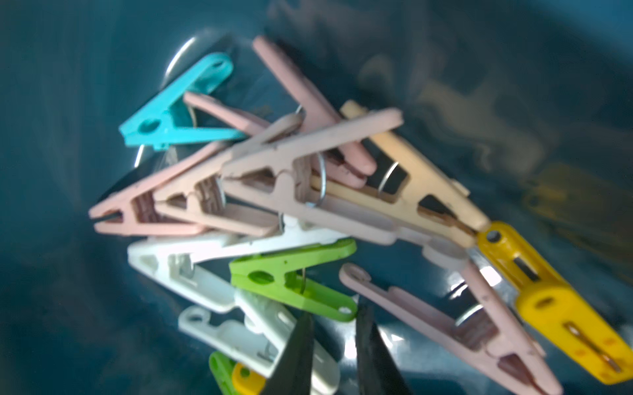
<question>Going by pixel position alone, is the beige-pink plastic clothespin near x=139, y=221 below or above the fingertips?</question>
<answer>Above.</answer>
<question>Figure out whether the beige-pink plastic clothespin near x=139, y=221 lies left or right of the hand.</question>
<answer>Left.</answer>
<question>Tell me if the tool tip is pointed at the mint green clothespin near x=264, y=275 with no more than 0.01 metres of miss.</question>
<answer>No.</answer>
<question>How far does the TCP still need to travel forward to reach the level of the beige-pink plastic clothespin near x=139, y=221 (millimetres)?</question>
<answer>12 millimetres.</answer>
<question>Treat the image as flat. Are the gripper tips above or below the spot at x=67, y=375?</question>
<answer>Above.</answer>
